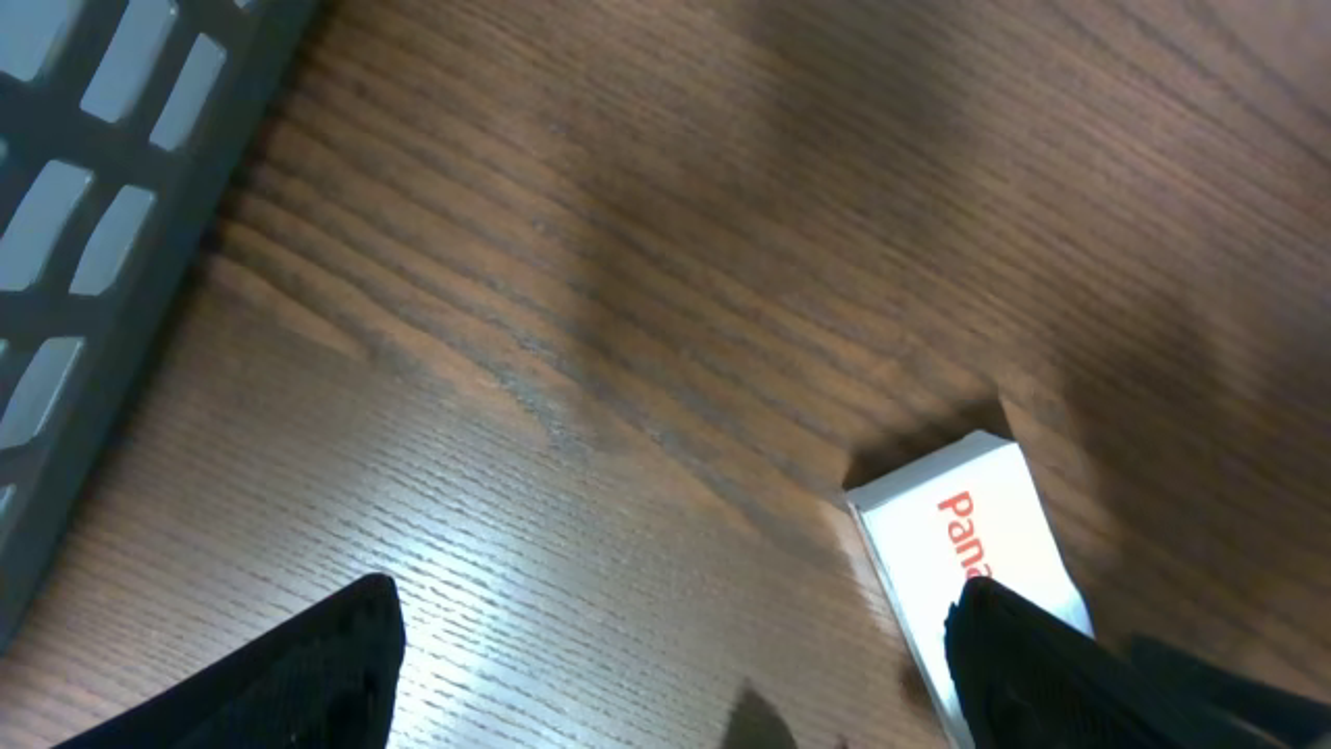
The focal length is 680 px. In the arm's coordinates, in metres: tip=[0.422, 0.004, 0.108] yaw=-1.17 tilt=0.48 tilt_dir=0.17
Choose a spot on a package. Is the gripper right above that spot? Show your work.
Package: at (953, 527)
Spot straight below the gripper: (621, 486)
Error right in the image ≈ 0.094 m
Error up in the image ≈ -0.008 m
Image right, in the arm's axes = (cos(yaw), sin(yaw)) = (cos(-1.17), sin(-1.17)) = (0.390, -0.921)
Image up, in the arm's axes = (-sin(yaw), cos(yaw)) = (0.921, 0.390)
Move = error right × image right + error up × image up = 0.094 × (0.390, -0.921) + (-0.008) × (0.921, 0.390) = (0.029, -0.090) m
New position = tip + move = (0.422, 0.004) + (0.029, -0.090) = (0.451, -0.086) m
Length of the move = √(0.029² + (-0.090)²) = 0.095 m
Lined up (within 0.02 m)? 0.095 ≥ 0.02, so no
